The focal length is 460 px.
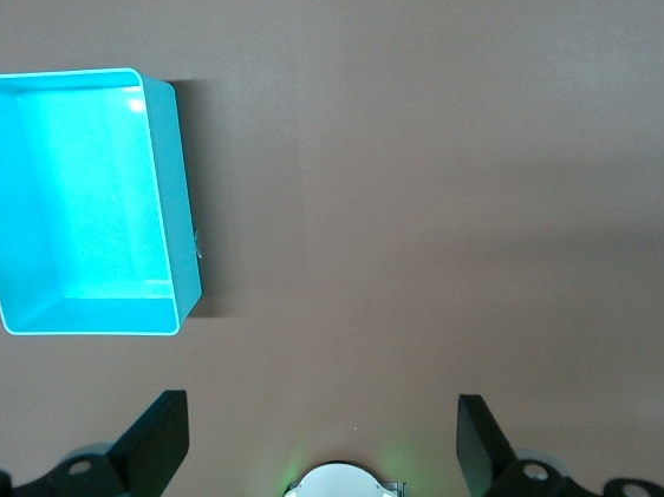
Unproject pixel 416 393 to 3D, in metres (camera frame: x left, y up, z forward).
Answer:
(-0.130, -0.223, 0.696)

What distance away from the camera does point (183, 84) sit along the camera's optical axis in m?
0.60

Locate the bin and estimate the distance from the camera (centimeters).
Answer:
[175, 195], 60.5 centimeters

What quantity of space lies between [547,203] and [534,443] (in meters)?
0.38

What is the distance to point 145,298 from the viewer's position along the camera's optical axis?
2.291 feet

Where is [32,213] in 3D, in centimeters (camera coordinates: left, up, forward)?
(42.6, 5.1, 66.6)

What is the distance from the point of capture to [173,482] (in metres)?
0.80

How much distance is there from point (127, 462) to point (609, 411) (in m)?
0.75

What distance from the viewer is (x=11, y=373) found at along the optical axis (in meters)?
0.77

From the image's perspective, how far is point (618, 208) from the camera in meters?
0.58

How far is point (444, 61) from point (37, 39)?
20.79 inches

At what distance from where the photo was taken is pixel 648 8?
0.52m

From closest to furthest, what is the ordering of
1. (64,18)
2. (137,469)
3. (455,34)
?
(137,469) → (455,34) → (64,18)

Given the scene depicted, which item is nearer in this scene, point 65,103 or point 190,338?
point 65,103

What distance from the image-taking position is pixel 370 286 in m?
0.66

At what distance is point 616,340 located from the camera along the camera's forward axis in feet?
2.09

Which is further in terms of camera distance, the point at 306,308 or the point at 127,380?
the point at 127,380

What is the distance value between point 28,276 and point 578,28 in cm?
79.4
